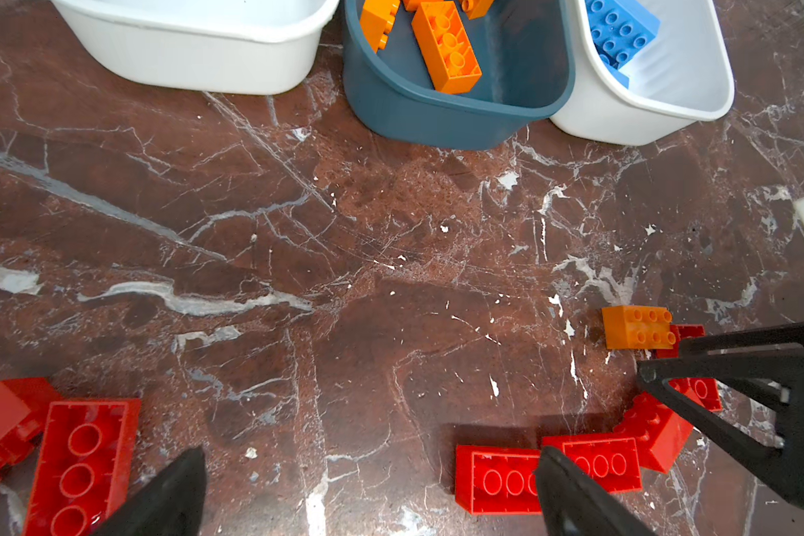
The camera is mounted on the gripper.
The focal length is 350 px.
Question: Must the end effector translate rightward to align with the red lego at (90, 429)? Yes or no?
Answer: no

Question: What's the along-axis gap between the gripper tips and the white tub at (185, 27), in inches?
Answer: 5.5

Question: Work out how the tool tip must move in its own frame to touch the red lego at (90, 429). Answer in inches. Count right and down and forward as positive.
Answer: -5.2, 1.9, 2.2

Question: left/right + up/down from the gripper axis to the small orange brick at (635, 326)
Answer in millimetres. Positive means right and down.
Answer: 212, 69

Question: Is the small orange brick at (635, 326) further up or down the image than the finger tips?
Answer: up

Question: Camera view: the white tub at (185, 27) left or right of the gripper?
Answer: left

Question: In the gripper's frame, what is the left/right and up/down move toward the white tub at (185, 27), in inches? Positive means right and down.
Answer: -3.5, -4.4

